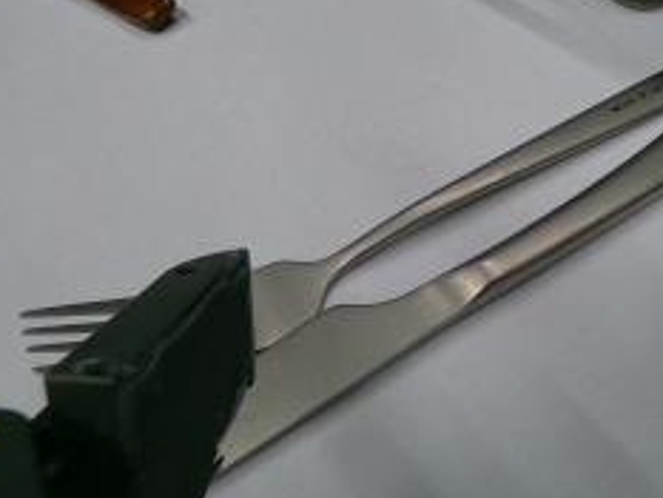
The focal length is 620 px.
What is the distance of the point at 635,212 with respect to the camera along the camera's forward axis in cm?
14.9

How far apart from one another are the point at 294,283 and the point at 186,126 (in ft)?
0.253

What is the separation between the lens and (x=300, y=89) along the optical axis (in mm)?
206

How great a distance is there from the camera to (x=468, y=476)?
0.121 m

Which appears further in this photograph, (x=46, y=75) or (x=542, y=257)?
(x=46, y=75)

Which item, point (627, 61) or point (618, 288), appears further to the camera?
point (627, 61)

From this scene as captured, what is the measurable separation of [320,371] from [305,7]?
0.498ft

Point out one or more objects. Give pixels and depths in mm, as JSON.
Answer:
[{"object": "steel fork", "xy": [468, 197], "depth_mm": 162}]

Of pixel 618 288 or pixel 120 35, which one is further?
pixel 120 35

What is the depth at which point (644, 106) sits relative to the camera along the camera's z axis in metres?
0.167

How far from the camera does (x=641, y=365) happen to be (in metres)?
0.125

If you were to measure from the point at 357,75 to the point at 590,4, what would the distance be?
0.281ft

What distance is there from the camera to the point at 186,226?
180 mm

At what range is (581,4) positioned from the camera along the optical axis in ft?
0.668

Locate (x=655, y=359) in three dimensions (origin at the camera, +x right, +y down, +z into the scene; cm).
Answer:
(7.0, 2.4, 12.5)

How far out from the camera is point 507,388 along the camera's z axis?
0.129 metres

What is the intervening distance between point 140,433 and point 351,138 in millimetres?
135

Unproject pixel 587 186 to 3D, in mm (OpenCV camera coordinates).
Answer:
(68, -17, 155)
